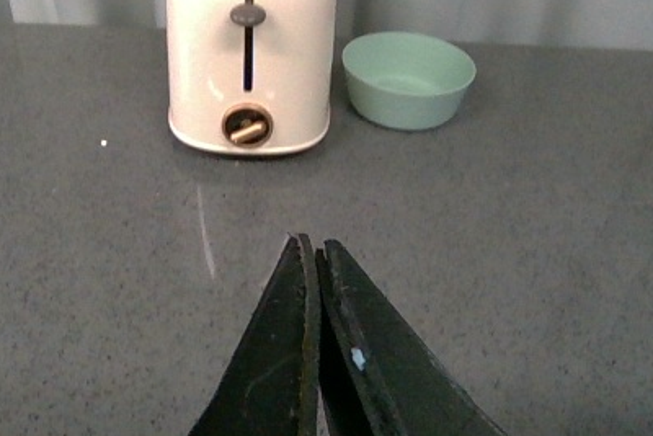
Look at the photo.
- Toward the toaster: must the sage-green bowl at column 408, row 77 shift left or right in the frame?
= left
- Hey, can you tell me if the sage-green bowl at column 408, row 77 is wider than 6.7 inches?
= No.
